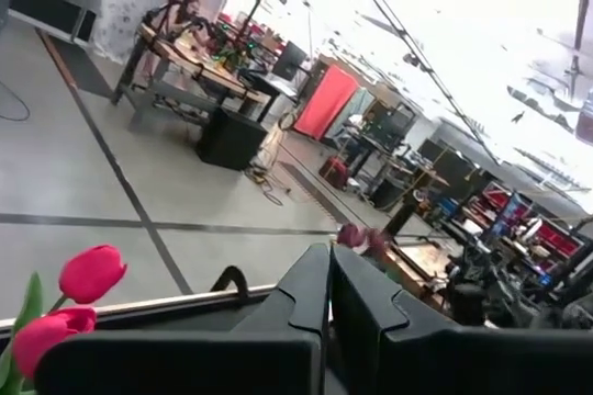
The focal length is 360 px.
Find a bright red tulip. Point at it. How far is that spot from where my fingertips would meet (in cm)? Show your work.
Where the fingertips would meet: pixel (331, 262), depth ≈ 11.0 cm
Bright red tulip: pixel (92, 272), depth ≈ 25.3 cm
Ahead = object depth - fingertip depth = 25.3 - 11.0 = 14.3 cm
Right of the fingertips ≈ -15.8 cm
Down from the fingertips ≈ 3.3 cm
Total distance = sqrt(ahead^2 + right^2 + down^2) = sqrt(14.3^2 + (-15.8)^2 + 3.3^2) = 21.6 cm
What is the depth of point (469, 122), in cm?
514.3
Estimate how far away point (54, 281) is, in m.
1.594
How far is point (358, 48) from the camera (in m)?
5.462
